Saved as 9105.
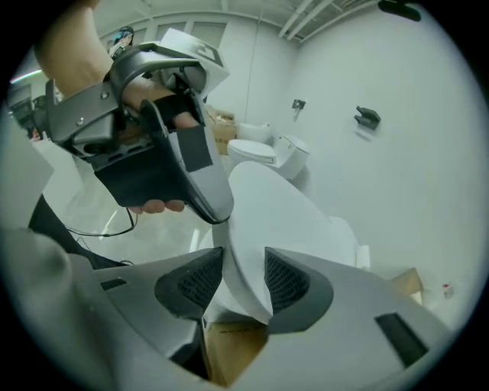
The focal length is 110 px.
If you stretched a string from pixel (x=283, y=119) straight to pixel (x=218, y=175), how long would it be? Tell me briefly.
About 2.38 m, straight-line.
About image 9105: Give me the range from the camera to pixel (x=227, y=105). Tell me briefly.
2.20 m or so.
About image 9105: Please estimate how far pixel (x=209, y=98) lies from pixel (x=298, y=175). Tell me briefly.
About 2.47 m apart.
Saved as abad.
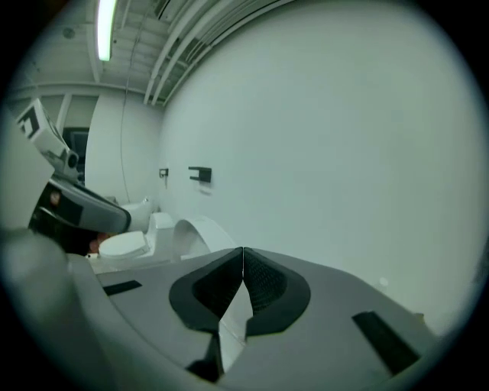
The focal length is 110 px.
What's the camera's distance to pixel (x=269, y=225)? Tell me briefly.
Depth: 0.49 m.
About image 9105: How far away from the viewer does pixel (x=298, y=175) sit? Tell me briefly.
It's 1.28 m away.
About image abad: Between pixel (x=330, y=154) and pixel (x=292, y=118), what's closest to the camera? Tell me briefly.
Going with pixel (x=330, y=154).
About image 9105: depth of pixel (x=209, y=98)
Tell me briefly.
Looks like 2.08 m.
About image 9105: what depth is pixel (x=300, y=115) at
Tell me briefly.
Close to 1.35 m.
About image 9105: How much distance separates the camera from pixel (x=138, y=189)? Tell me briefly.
I'd say 0.07 m.
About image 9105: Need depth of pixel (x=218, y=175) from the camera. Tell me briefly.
Looks like 0.08 m.
